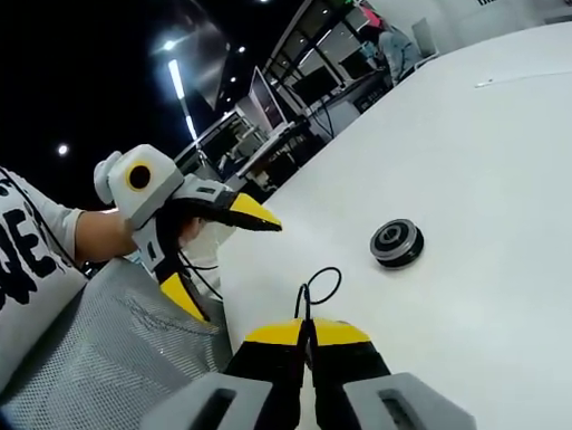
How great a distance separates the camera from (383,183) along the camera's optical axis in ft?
0.950

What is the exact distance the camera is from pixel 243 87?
13.985 feet

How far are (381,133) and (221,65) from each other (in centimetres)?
55.6

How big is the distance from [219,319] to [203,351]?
7.8cm

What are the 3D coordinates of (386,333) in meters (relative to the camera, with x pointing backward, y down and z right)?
(-0.133, 0.080, 0.065)

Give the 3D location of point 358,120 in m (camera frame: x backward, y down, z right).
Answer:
(-0.706, -0.312, 0.236)

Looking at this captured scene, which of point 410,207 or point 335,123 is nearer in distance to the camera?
point 410,207

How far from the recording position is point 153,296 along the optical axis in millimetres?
276

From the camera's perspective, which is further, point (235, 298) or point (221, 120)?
point (221, 120)

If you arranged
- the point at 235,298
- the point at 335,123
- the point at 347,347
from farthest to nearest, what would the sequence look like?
the point at 335,123, the point at 235,298, the point at 347,347

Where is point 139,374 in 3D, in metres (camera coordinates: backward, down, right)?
(-0.152, 0.151, -0.141)

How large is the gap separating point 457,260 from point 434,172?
130 mm

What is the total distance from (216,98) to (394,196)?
913 millimetres

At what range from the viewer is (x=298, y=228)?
369 mm

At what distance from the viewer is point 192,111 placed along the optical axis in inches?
151.10

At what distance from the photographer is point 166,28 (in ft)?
5.988

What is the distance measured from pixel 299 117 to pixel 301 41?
3.809 meters

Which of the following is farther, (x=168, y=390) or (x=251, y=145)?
(x=251, y=145)

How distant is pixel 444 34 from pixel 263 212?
221.8 cm

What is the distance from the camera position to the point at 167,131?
394.7 centimetres

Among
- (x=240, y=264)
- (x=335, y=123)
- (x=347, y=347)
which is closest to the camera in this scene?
(x=347, y=347)

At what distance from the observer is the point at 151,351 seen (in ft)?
0.618

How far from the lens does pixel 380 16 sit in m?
1.584
